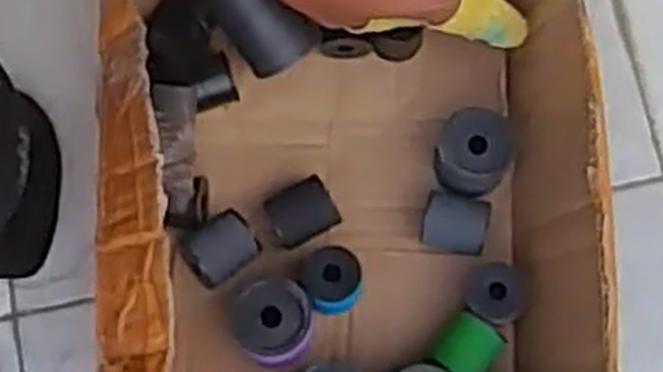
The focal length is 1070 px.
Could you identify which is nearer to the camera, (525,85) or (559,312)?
(559,312)

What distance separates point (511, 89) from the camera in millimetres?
639

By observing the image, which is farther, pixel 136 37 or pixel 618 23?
pixel 618 23

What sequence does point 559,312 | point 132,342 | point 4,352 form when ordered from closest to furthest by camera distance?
point 132,342 → point 559,312 → point 4,352

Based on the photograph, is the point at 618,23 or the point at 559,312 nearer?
the point at 559,312

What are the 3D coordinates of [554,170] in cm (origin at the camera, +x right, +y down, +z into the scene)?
(12.9, -0.9, 61.3)

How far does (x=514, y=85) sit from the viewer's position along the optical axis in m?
0.639

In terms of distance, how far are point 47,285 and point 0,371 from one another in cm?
5.6

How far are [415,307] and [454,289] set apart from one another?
0.082ft

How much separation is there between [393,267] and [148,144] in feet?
0.604

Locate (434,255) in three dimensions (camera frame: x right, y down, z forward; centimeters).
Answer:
(6.2, 4.1, 63.8)

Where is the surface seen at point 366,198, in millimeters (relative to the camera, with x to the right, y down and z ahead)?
(21, 8, 648)

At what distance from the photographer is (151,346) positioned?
1.653 feet

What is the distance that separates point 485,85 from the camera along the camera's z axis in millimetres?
651

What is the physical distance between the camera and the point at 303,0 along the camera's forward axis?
528 millimetres

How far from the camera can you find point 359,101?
656 mm

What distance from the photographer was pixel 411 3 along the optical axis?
53.7cm

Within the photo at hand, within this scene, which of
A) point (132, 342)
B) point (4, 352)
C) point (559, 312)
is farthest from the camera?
point (4, 352)

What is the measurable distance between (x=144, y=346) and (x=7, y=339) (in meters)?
0.164

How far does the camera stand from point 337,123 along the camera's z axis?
2.151ft

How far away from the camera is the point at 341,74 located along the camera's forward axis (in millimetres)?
662

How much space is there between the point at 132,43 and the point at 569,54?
24.8cm

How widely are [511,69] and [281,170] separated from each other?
15.2 cm
